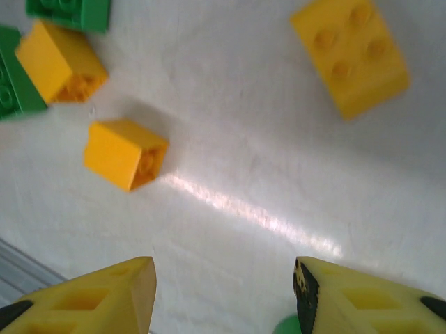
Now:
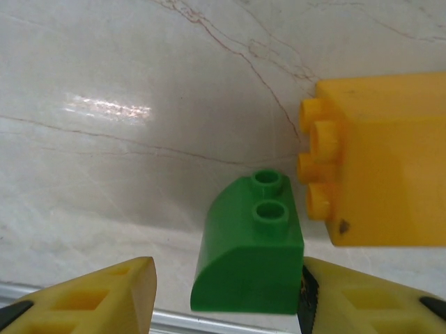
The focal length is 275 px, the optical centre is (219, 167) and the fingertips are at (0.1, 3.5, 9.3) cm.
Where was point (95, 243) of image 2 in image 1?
[205, 321]
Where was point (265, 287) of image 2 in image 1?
out of view
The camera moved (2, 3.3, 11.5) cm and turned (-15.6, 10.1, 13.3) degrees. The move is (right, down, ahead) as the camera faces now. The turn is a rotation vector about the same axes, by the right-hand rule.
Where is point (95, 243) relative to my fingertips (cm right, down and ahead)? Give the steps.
In image 1: (205, 321)
Lens distortion: small
Corrected for the turn = (205, 321) rotated by (15.6, -10.1, -13.3) degrees = (184, 240)
Shift in x = 184 - 95 = 89 px
Pixels from centre = 184 - 219 = -35 px
Depth = (focal length · move right - pixels from centre · move ahead) / shift = (275 · 2 - (-35) · 11.5) / 89 = (550 - (-402.5)) / 89 = 952.5 / 89 = 10.7 cm
Right of the camera = (x - centre x) · depth / focal length = (95 - 219) · 10.7 / 275 = -4.8 cm
Down from the camera = (y - centre y) · depth / focal length = (243 - 167) · 10.7 / 275 = 3.0 cm
Offset = (right, down, depth) - fingertips = (-4.8, 3.0, 10.7) - (0.1, 3.5, 9.3) = (-4.9, -0.5, 1.4) cm
Would closing now pinch that exact spot? no
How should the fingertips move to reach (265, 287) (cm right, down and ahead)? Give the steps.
In image 1: out of view, so can't triangulate
Estimated depth ≈ 7.5 cm
Right of the camera = (x - centre x) · depth / focal length = (265 - 219) · 7.5 / 275 = 1.3 cm
Down from the camera = (y - centre y) · depth / focal length = (287 - 167) · 7.5 / 275 = 3.3 cm
Offset = (right, down, depth) - fingertips = (1.3, 3.3, 7.5) - (0.1, 3.5, 9.3) = (1.2, -0.2, -1.8) cm
Would closing now pinch that exact spot? yes
